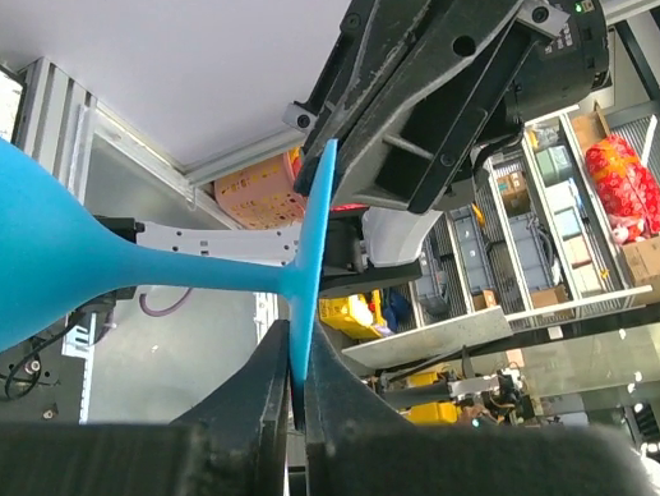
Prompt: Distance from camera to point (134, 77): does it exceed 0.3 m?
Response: yes

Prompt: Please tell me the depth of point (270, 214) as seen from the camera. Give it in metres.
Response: 0.934 m

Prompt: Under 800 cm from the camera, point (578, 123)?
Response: yes

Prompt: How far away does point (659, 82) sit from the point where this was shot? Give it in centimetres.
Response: 393.9 cm

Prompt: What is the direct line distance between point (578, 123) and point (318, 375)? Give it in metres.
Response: 4.625 m

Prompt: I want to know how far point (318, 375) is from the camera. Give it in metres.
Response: 0.098 m

